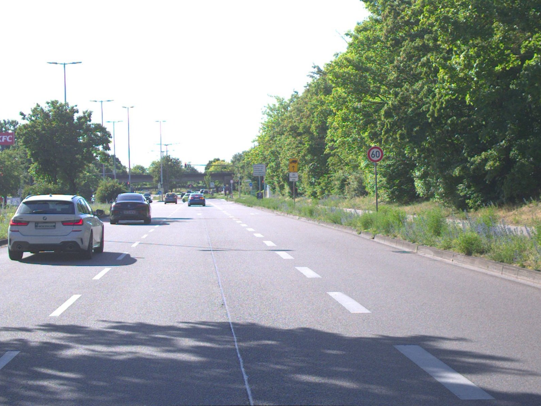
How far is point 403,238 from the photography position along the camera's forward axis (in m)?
32.7

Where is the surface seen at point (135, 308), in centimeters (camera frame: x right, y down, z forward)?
(-174, 135, 1498)

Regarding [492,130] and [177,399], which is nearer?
[177,399]

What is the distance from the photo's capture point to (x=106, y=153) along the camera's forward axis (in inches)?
2805

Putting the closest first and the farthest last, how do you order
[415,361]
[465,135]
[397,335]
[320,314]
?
[415,361] < [397,335] < [320,314] < [465,135]

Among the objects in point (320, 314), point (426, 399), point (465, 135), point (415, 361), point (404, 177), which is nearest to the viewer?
point (426, 399)

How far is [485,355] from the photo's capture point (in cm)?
1075

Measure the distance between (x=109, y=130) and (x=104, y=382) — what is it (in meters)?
63.5

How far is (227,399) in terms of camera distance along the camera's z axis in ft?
27.5

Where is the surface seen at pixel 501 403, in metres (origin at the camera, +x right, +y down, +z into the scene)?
(1.66, 1.43, 8.36)

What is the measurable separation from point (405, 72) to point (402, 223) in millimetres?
15514

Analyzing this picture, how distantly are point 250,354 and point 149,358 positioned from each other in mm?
952

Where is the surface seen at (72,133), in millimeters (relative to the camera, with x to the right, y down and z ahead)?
(-11258, -3901, 65785)

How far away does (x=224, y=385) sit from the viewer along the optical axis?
9.05 meters

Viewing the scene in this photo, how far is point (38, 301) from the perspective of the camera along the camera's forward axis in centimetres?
1592

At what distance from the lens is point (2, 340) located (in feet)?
38.9

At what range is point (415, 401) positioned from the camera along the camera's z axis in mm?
8346

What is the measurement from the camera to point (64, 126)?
217 feet

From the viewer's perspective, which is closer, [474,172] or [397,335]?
[397,335]

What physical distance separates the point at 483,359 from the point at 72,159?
2202 inches

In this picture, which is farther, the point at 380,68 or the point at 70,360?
the point at 380,68

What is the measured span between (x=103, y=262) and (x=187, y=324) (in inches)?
460

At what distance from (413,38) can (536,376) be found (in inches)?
1546
